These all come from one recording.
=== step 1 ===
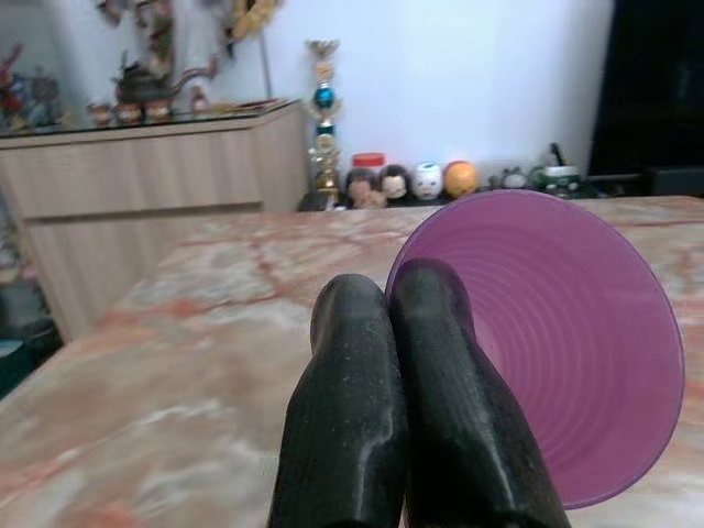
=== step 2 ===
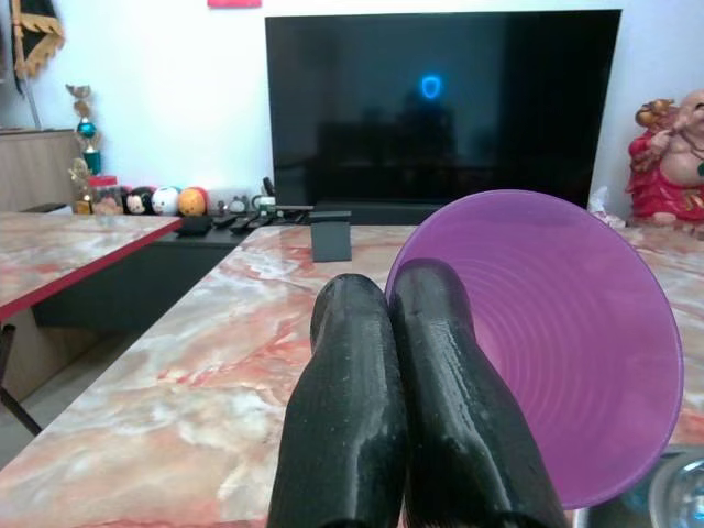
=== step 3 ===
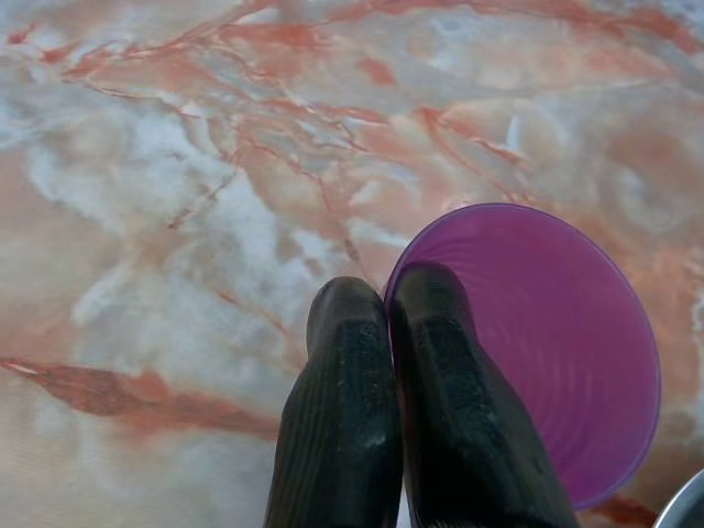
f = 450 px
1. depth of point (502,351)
14.3cm
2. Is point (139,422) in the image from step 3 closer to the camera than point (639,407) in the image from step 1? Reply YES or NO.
NO
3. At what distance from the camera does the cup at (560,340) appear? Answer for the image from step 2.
13.9cm
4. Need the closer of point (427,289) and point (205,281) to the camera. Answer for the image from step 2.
Point (427,289)
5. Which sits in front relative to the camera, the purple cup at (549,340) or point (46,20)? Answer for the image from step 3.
The purple cup at (549,340)
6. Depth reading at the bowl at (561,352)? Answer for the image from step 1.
13.9cm
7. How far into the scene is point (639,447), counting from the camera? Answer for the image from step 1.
10.5cm
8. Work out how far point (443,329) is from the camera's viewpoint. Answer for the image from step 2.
7.7cm
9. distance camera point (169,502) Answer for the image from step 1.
27.4cm
